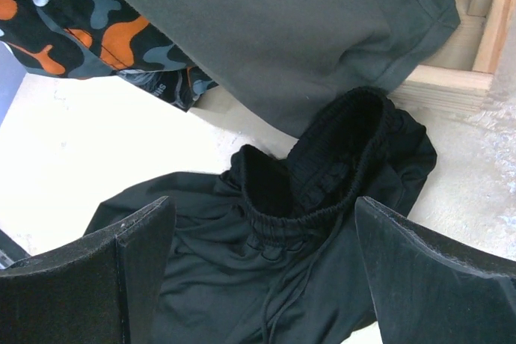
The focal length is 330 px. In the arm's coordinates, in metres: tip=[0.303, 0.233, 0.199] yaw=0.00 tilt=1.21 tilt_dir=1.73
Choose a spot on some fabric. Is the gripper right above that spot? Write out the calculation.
Fabric: pixel (265, 283)
Going straight down, the gripper lands at: (324, 228)
Gap right in the picture ≈ -0.071 m
Gap up in the picture ≈ -0.045 m
Picture right, in the arm's axes = (cos(yaw), sin(yaw)) = (cos(0.00), sin(0.00)) = (1.000, 0.000)
Picture up, in the arm's axes = (-sin(yaw), cos(yaw)) = (0.000, 1.000)
Move = gap right × picture right + gap up × picture up = -0.071 × (1.000, 0.000) + (-0.045) × (0.000, 1.000) = (-0.071, -0.045) m
Goal = tip + move = (0.303, 0.233) + (-0.071, -0.045) = (0.232, 0.188) m
Distance to move = √((-0.071)² + (-0.045)²) = 0.084 m
Lined up (within 0.02 m)? 0.084 ≥ 0.02, so no
